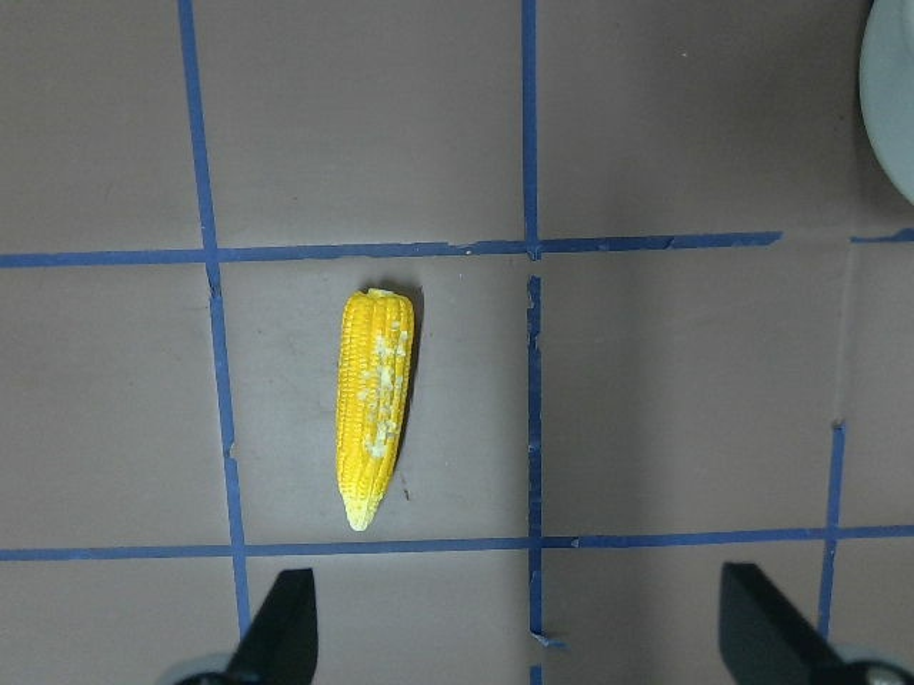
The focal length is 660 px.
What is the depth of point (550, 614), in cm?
55.1
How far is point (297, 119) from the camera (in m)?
0.476
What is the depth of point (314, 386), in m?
0.515
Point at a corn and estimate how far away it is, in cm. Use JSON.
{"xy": [376, 343], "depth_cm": 46.3}
